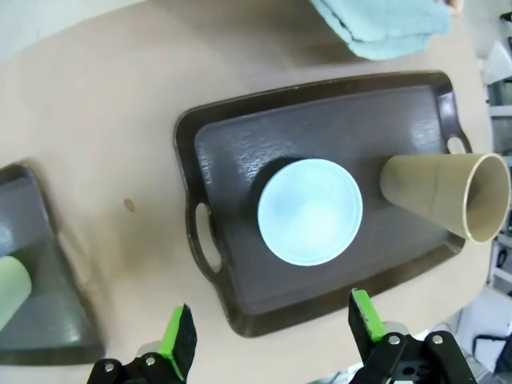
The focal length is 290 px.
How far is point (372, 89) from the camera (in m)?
0.355
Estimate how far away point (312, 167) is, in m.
0.312
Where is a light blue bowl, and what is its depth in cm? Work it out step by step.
Pixel: (310, 211)
Endpoints: (249, 209), (362, 214)
Span in pixels = sqrt((362 - 249)^2 + (214 - 209)^2) = 113 px
True span ≈ 13.5 cm
Distance from the camera = focal length * true span / span in pixels = 290 * 13.5 / 113 = 34.6 cm
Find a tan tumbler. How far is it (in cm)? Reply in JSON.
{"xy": [448, 196], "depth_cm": 23.1}
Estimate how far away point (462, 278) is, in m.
0.432
